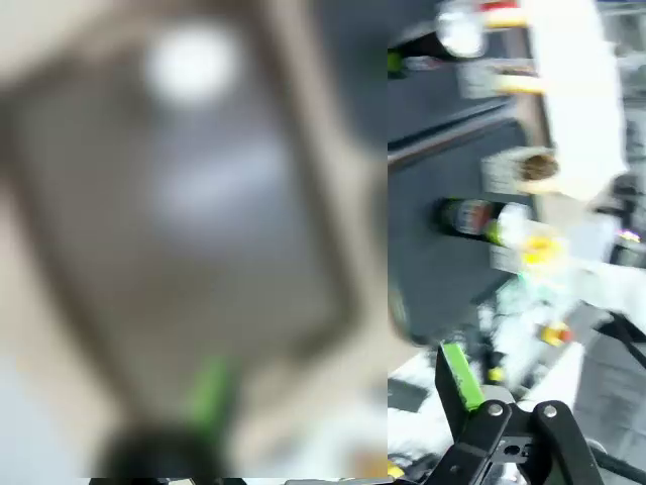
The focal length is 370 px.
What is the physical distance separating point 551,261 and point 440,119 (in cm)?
26.8

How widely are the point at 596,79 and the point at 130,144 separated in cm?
88.9

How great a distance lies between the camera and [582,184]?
63.2cm

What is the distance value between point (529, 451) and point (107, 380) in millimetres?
368

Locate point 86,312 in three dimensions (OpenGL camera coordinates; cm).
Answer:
(-22.5, -6.2, -29.4)

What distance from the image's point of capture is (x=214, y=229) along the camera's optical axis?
34.2cm

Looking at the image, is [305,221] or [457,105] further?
[457,105]

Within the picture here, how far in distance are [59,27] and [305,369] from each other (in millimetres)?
458

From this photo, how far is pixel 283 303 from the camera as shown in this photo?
15.30 inches

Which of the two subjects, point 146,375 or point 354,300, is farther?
point 354,300

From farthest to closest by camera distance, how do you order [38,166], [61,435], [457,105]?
[457,105] > [61,435] > [38,166]

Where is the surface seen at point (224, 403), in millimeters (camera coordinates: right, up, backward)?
(-110, -175, -376)

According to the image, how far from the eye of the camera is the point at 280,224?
37.1 centimetres

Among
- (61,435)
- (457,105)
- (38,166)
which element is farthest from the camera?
(457,105)

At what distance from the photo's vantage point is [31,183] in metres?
0.254

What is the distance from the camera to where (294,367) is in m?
0.406

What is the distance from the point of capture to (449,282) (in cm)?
50.2

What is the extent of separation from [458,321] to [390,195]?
241mm

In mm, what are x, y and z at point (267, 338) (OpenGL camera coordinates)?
(-60, -99, -387)

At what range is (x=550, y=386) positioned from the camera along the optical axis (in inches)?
38.94

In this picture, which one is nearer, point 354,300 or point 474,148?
point 354,300

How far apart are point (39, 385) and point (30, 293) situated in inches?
3.96

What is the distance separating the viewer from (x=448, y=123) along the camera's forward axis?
44.7cm
